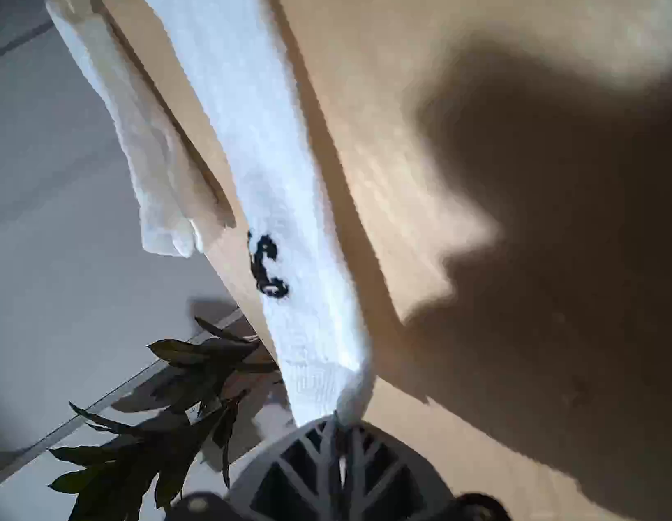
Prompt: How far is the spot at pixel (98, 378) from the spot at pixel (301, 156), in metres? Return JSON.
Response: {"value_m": 1.806}

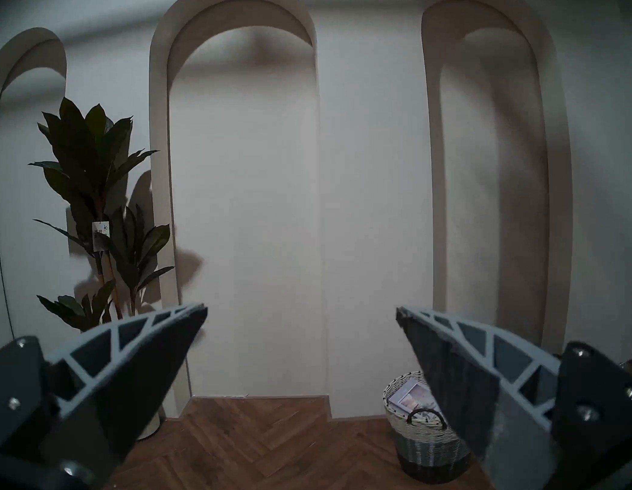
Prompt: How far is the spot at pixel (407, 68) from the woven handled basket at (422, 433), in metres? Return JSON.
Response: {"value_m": 1.468}

